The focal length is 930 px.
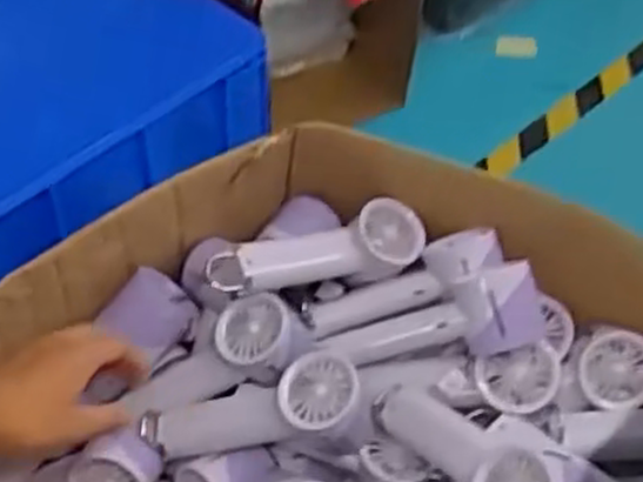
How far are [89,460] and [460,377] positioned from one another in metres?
0.290

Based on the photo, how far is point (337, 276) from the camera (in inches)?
31.05

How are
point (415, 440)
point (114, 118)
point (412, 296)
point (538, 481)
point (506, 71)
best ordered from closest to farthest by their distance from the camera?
1. point (538, 481)
2. point (415, 440)
3. point (412, 296)
4. point (114, 118)
5. point (506, 71)

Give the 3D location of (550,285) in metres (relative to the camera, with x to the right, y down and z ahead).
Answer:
(0.191, 0.037, 0.771)

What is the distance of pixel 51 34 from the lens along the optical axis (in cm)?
109.7

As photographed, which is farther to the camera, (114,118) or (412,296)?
(114,118)

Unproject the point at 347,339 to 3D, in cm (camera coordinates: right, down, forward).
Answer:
(2.1, 7.9, 74.5)

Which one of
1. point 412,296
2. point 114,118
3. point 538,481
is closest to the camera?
point 538,481

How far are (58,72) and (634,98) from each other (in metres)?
1.178

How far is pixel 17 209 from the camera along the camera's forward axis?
37.34 inches

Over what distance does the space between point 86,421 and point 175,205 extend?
20.3 centimetres

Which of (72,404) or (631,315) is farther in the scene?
(631,315)

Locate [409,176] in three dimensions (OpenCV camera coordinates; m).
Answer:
(0.073, -0.053, 0.769)

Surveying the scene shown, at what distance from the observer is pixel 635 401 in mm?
717

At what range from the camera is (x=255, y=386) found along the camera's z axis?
75.2cm

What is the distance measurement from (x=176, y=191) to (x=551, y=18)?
105.0 cm

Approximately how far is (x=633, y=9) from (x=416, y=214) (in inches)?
36.90

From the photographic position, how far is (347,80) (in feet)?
4.724

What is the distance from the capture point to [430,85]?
1597 mm

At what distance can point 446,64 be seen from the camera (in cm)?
155.9

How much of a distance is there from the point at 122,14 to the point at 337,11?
359 millimetres

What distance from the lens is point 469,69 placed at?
1.590 m

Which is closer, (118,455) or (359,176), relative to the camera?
(118,455)
